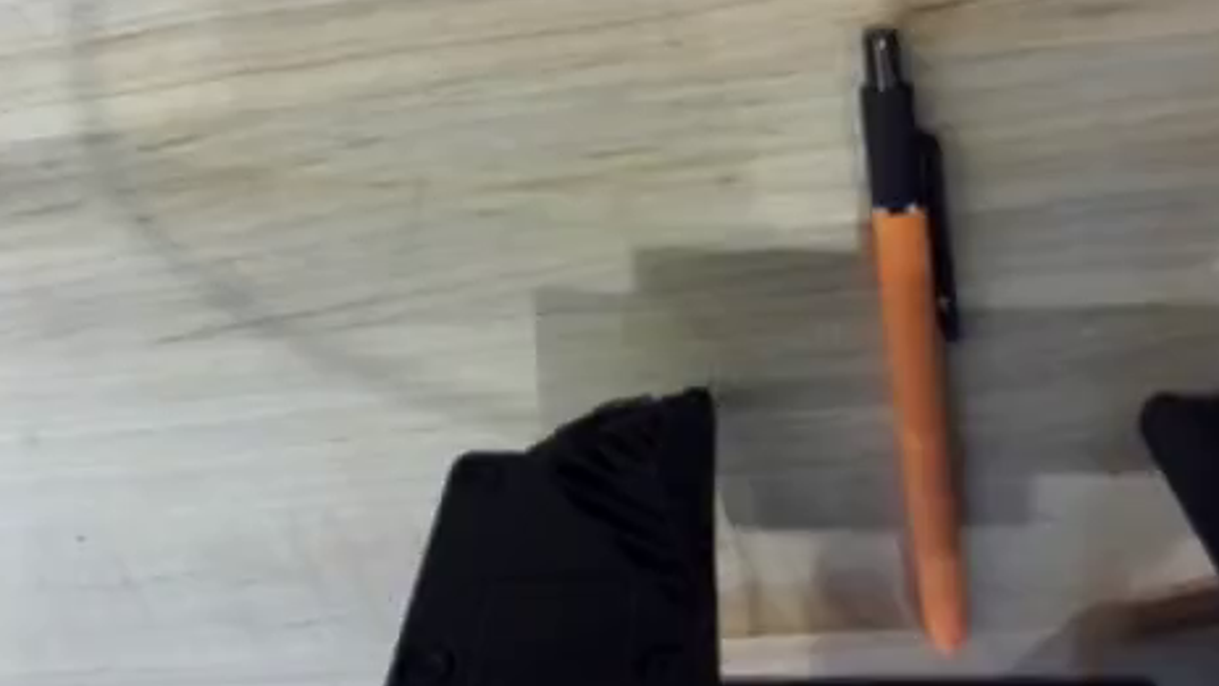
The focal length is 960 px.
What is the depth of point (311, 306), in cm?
20.6
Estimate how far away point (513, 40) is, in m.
0.18
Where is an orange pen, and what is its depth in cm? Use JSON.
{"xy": [902, 151], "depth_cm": 17.9}
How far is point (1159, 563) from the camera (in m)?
0.23
